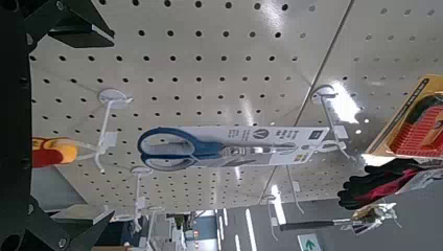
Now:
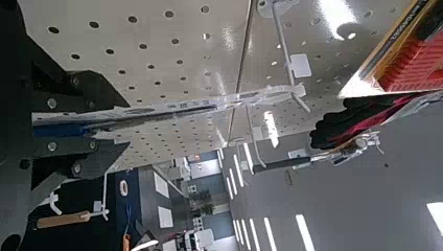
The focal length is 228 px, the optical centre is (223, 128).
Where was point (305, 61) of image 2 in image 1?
[343, 129]
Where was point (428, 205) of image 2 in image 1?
out of view
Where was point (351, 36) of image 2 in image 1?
[366, 121]
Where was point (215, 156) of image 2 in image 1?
[215, 235]
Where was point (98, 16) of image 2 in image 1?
[226, 92]
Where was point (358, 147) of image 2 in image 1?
[377, 216]
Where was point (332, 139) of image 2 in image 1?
[357, 198]
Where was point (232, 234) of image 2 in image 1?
out of view
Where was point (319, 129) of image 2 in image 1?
[346, 187]
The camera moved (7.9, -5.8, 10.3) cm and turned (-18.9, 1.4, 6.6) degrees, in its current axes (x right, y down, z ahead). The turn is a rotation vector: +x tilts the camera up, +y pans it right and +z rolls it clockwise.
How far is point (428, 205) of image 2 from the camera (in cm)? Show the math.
In image 1: out of view, so can't triangulate
Estimated depth ≈ 141.4 cm
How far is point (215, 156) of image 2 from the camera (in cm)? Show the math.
In image 1: (215, 235)
Lens distortion: small
With the camera's turn undone = (215, 235) rotated by (18.9, -1.4, -6.6) degrees = (217, 154)
Parallax in x = 217 − 215 = 2 px, too small to triangulate
Estimated depth ≈ 793.9 cm
